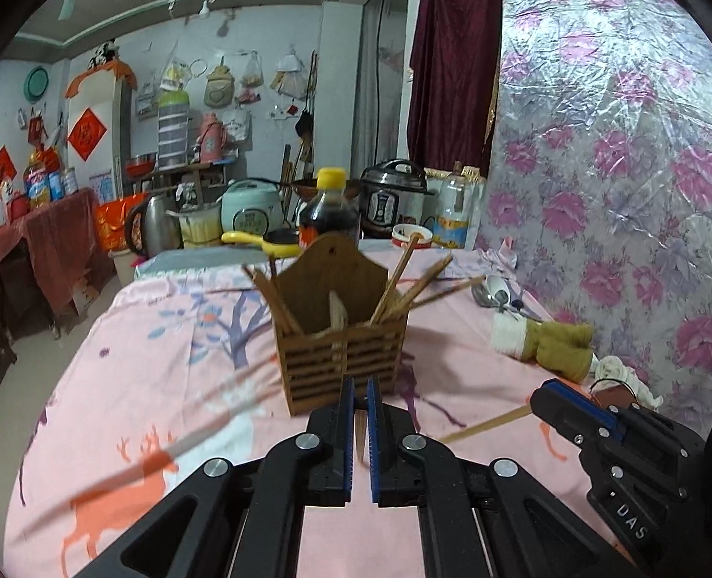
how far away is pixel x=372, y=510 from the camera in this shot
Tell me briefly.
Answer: 223mm from the camera.
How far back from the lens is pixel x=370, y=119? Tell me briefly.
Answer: About 2089mm from the camera.
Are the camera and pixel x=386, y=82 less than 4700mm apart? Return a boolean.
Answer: True
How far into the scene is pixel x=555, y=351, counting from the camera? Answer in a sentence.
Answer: It's roughly 376mm from the lens.
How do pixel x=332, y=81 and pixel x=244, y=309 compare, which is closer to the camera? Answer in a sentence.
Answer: Pixel x=244, y=309 is nearer.
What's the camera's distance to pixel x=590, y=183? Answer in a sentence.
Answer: It's about 441mm away.
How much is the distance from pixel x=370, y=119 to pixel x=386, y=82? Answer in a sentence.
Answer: They're about 377mm apart.
